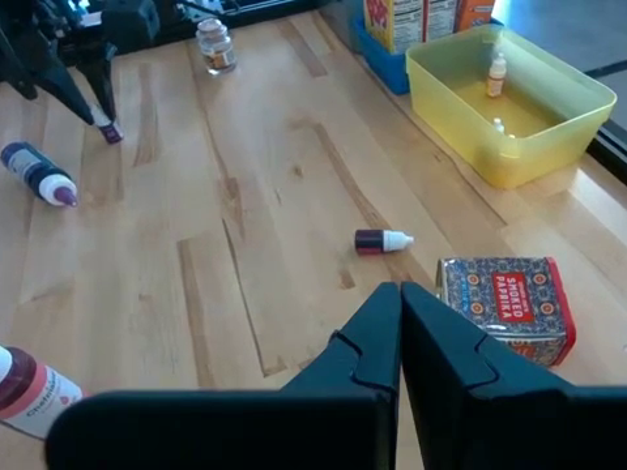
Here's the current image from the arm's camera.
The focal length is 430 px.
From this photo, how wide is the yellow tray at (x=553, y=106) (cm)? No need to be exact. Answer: 20cm
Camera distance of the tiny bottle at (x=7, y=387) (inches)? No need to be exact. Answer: 9in
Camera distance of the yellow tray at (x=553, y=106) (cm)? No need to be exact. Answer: 45cm
